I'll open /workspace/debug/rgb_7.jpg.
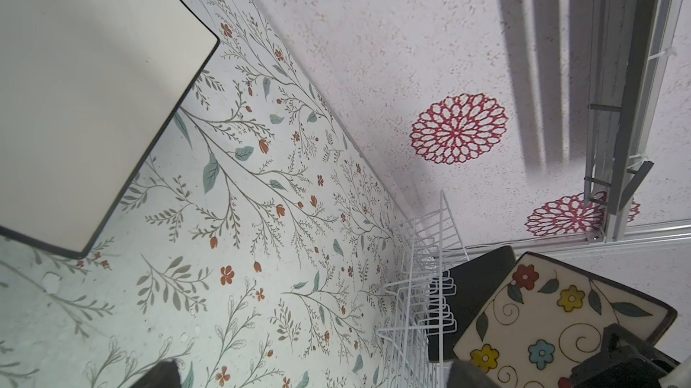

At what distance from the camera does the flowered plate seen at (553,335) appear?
0.38 metres
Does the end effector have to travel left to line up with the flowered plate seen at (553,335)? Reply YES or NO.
NO
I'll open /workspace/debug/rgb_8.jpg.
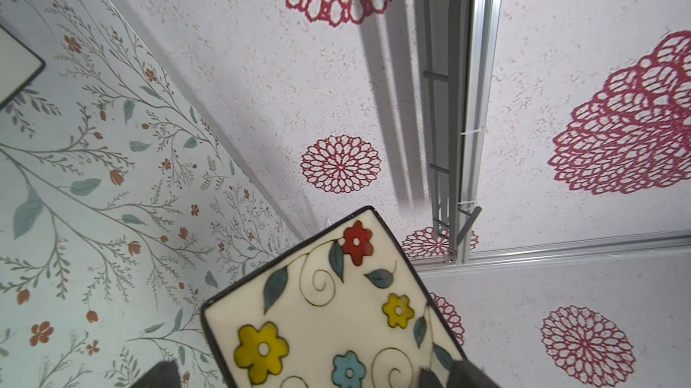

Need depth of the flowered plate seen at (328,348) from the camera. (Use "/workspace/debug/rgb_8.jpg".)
0.28 metres
